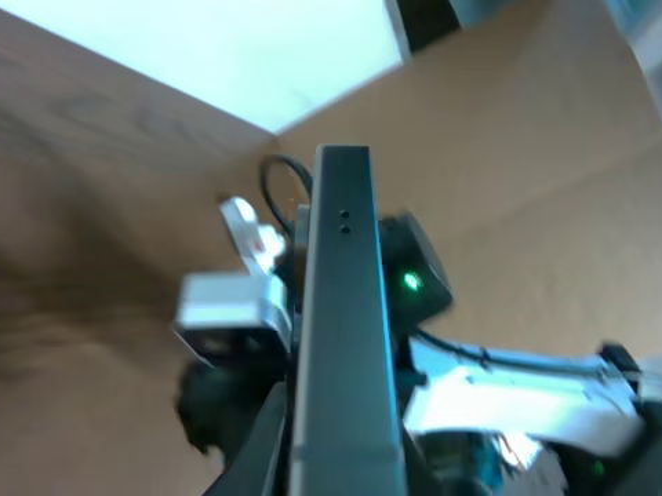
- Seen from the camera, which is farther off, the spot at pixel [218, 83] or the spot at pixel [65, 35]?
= spot at pixel [218, 83]
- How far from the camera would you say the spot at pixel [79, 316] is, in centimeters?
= 38
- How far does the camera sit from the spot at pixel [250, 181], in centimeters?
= 88
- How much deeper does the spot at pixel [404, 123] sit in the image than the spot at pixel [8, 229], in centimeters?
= 68
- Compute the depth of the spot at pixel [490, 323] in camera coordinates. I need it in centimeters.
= 100
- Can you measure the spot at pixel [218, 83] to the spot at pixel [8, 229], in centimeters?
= 52
